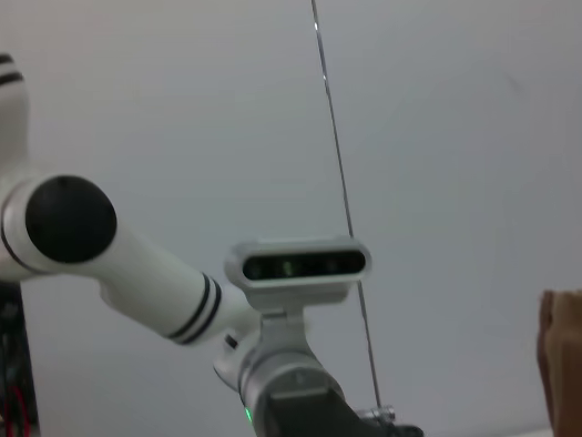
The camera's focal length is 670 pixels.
<question>Determine whether pixel (504,306) is located at a distance greater than 500 mm from the camera. (Y/N)</question>
<answer>Y</answer>
<question>Camera distance of pixel (170,176)? Reply in plain English.</question>
<answer>Around 811 mm.</answer>
<question>Is it more than 1000 mm from the camera to pixel (493,272)? (Y/N)</question>
<answer>N</answer>
<question>Let me check the distance from pixel (210,420) to pixel (170,176). Reply in plain English.</question>
<answer>About 293 mm apart.</answer>
<question>Determine the distance from pixel (512,236) to pixel (504,306). Reply in plain English.</question>
<answer>That's roughly 88 mm.</answer>
